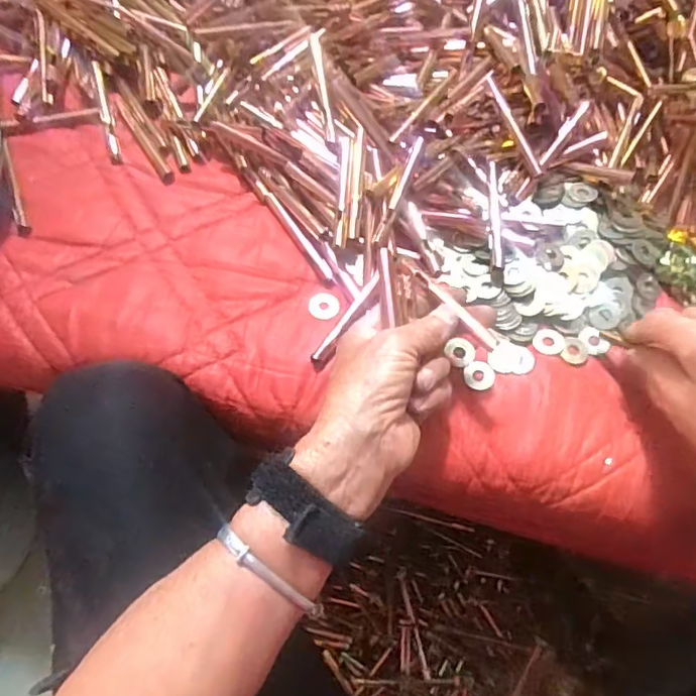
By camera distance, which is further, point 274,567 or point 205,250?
point 205,250

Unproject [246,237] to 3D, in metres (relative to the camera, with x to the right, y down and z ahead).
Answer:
(-0.079, -0.086, 0.441)

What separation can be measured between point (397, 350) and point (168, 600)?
0.174m

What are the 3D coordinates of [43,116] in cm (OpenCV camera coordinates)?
(-24.9, -19.0, 46.5)

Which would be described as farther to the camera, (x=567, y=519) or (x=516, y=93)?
(x=516, y=93)

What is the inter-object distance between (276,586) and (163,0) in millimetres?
508

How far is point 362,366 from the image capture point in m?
0.311

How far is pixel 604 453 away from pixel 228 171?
354 millimetres

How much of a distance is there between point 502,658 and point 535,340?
15.45 inches

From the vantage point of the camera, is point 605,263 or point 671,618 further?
point 671,618

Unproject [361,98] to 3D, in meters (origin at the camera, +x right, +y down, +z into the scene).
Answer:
(0.011, -0.196, 0.444)

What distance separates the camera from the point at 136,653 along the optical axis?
0.879 feet

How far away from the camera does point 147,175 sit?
1.509 ft

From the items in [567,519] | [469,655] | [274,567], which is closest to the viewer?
[274,567]

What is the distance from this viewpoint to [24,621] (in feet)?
2.627

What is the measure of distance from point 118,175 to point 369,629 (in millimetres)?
516

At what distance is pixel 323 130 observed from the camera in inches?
17.38

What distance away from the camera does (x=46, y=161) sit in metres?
0.454

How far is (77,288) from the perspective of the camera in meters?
0.410

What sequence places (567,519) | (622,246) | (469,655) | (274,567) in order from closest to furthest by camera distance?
(274,567)
(567,519)
(622,246)
(469,655)

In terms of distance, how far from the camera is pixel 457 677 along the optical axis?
23.25 inches

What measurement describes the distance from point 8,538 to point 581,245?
75.4 centimetres

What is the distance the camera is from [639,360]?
361 mm
